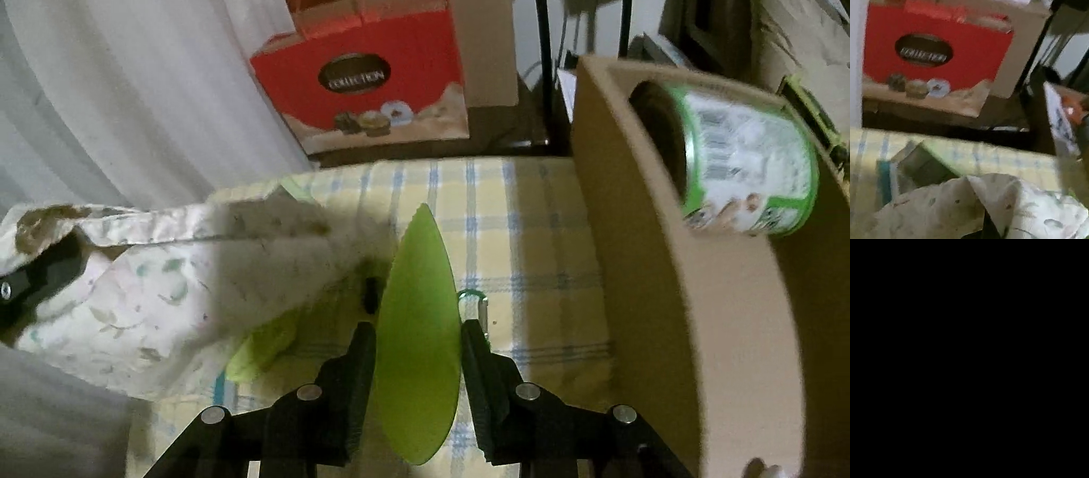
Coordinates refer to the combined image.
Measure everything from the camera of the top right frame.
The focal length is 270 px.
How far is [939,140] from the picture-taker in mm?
351

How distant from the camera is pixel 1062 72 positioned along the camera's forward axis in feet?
3.734

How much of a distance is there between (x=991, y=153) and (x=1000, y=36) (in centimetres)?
25.9

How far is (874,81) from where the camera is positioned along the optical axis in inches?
22.66

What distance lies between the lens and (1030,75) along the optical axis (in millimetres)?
1011

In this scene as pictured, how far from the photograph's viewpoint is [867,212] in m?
0.259

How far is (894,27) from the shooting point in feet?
1.599

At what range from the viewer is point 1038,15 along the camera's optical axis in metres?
0.570

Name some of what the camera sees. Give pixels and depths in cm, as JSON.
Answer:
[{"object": "floral cloth", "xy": [1040, 224], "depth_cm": 9.0}]

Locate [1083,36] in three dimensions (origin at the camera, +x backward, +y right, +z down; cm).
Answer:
(-100.9, 45.1, -34.5)

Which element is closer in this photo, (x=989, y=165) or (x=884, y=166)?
(x=884, y=166)

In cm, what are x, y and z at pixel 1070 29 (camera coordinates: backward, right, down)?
(-99.5, 38.8, -36.4)

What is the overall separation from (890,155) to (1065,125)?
20.92 inches

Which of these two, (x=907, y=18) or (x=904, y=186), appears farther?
(x=907, y=18)

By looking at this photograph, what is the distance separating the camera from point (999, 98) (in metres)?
0.744

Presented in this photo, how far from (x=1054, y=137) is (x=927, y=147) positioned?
1.294ft

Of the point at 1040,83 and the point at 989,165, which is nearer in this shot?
the point at 989,165
